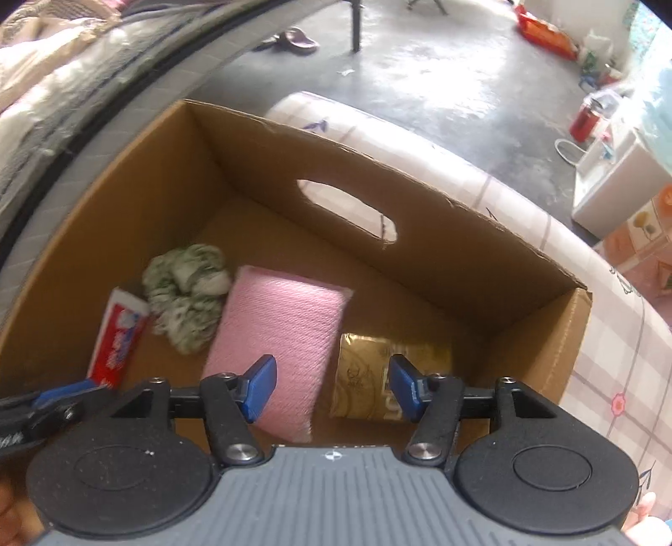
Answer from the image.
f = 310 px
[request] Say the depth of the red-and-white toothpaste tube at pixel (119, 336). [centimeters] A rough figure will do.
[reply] Roughly 22 centimeters.
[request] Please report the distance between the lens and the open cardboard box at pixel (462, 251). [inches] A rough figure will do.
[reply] Somewhere near 6 inches.
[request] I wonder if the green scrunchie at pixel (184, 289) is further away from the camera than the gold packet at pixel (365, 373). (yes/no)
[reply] Yes.
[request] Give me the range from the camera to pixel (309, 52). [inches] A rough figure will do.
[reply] Close to 40 inches.
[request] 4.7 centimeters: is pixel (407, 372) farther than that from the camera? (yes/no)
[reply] Yes.
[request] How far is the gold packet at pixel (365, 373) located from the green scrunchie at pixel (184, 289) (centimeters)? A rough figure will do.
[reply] 15 centimeters
